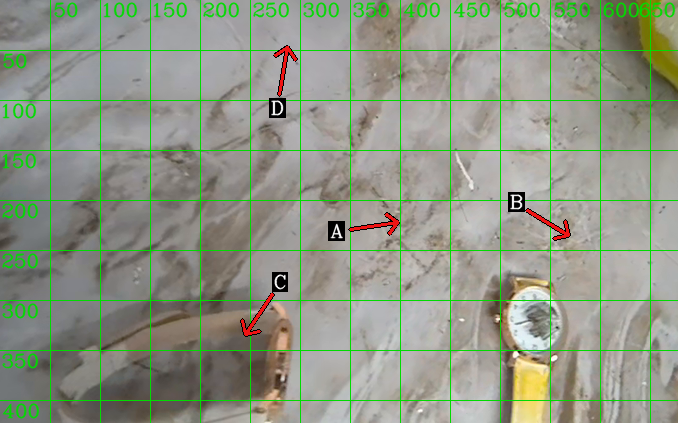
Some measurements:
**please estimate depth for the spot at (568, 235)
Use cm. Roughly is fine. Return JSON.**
{"answer_cm": 26}

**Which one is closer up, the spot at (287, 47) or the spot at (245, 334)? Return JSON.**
{"answer": "spot at (245, 334)"}

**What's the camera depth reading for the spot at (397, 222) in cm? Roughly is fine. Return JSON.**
{"answer_cm": 24}

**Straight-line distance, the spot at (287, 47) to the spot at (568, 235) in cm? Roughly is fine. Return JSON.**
{"answer_cm": 15}

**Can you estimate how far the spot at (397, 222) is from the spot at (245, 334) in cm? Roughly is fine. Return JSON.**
{"answer_cm": 8}

